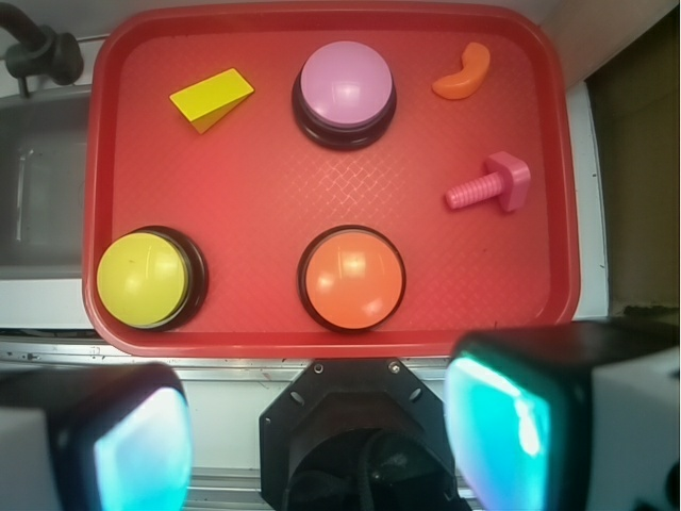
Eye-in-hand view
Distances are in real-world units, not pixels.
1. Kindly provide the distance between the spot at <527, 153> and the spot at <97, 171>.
About 15 inches
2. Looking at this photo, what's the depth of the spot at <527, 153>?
About 12 inches
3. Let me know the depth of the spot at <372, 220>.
About 12 inches
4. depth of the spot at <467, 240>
About 12 inches
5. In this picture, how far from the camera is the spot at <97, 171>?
About 11 inches
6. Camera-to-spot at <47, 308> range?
About 12 inches
